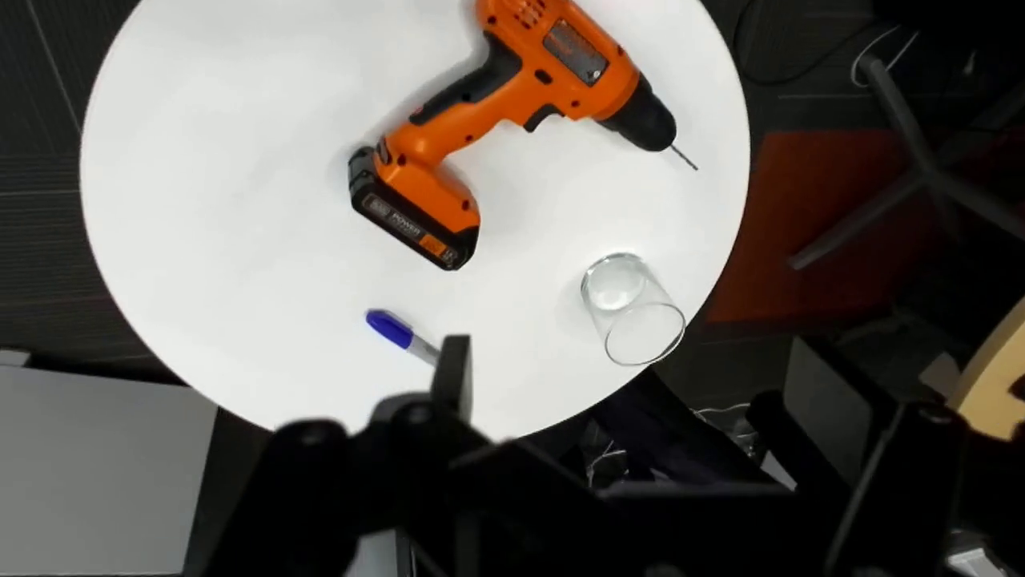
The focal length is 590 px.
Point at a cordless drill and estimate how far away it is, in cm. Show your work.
Position in the image: (560, 70)
Edges: (352, 201), (620, 46)
Apparent size = √((620 − 352)² + (201 − 46)²) = 310 px
Actual size ≈ 22.9 cm
Distance = focal length × actual size ÷ apparent size = 590 × 22.9 ÷ 310 = 43.6 cm
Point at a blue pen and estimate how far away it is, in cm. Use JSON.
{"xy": [393, 329], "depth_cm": 59.5}
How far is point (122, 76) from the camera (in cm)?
41.9
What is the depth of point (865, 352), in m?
1.91
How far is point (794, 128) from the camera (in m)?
1.36
